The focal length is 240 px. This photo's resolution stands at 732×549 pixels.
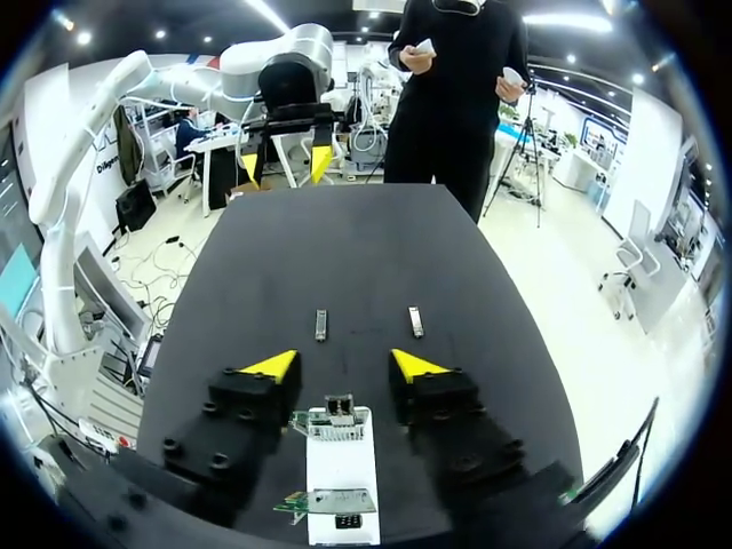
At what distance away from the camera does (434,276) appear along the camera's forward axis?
1.390 feet

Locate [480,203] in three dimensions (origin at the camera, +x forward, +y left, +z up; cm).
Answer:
(87.3, -52.8, 26.6)

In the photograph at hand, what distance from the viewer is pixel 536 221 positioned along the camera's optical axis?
2.009 metres

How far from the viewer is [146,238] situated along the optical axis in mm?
1898

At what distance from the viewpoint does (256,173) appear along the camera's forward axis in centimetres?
24.7

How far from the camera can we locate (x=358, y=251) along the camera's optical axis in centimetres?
48.1

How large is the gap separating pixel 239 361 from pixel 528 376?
437 millimetres

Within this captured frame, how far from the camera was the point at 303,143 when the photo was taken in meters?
2.106

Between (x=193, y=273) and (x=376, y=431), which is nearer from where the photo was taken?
(x=376, y=431)

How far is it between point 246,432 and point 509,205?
9.447ft

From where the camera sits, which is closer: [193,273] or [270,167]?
[193,273]

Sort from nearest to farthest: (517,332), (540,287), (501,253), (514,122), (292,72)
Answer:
(292,72) < (517,332) < (540,287) < (501,253) < (514,122)

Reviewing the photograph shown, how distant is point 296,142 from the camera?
7.034ft

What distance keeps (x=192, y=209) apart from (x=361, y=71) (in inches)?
90.24

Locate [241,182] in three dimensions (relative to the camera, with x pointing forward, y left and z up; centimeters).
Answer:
(207.0, 107.2, 82.5)

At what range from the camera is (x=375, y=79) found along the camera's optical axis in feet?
5.926

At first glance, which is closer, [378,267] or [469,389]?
[469,389]

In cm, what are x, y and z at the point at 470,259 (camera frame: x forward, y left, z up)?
(45.0, -23.9, 1.7)

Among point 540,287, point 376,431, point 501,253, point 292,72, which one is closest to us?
point 292,72

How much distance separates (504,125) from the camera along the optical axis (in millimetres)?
2013

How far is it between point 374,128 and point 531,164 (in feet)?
9.869

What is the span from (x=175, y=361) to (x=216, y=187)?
2.228 meters

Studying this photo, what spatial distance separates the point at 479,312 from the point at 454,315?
0.047 meters
